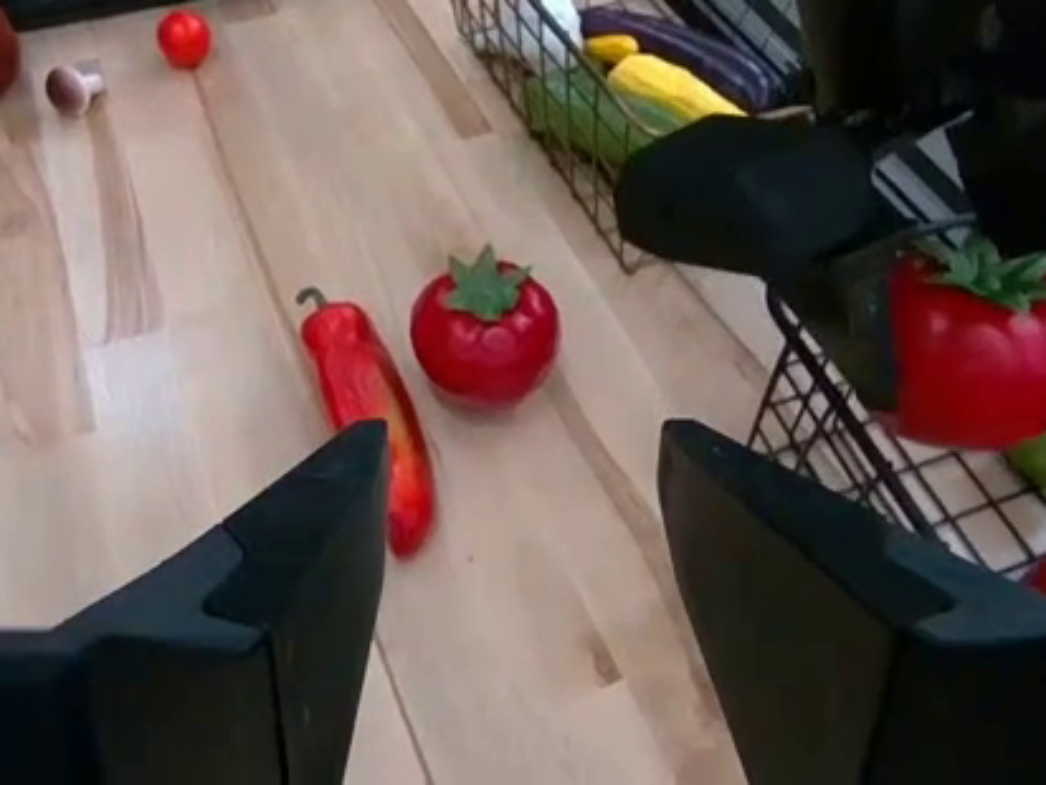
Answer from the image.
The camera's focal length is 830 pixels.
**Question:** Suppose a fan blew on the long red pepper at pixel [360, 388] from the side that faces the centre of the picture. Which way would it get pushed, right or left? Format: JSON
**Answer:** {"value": "left"}

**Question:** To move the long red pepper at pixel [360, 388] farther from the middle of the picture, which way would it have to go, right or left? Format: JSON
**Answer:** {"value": "left"}

